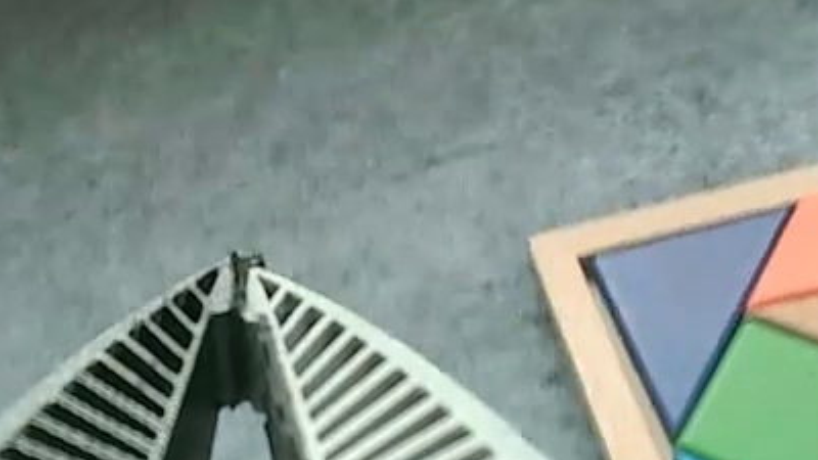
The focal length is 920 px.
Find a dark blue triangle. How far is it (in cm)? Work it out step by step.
Location: (675, 291)
Edge pixels: (598, 256), (733, 324)
Size in pixels = √((733 − 598)² + (324 − 256)²) = 151 px
Actual size ≈ 3.3 cm
Depth = focal length × actual size ÷ size in pixels = 920 × 3.3 ÷ 151 = 20.1 cm
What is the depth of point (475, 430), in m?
0.092
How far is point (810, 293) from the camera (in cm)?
19.8
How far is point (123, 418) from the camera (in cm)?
9.7
